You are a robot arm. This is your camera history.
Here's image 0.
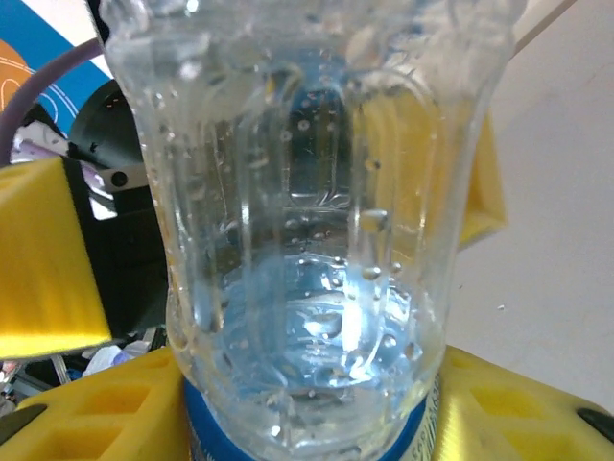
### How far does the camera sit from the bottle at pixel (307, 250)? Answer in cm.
6.9cm

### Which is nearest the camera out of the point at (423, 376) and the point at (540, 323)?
the point at (423, 376)

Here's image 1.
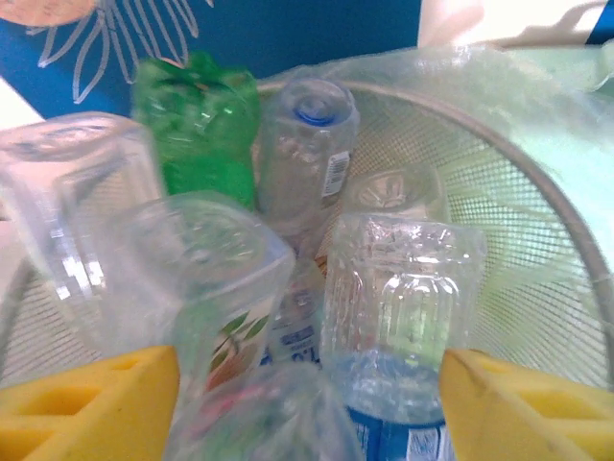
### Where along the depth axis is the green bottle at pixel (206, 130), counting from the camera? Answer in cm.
17.1cm

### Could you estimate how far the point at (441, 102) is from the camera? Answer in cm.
18.8cm

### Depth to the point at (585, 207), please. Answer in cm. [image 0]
32.0cm

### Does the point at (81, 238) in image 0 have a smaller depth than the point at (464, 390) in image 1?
no

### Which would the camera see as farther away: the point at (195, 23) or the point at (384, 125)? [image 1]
the point at (195, 23)

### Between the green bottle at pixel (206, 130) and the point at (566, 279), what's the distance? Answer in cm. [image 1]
16.6cm

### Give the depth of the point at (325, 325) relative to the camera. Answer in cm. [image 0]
7.2cm

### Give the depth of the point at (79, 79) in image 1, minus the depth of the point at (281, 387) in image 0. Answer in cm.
30.2cm

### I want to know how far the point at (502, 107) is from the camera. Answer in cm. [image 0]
50.9cm

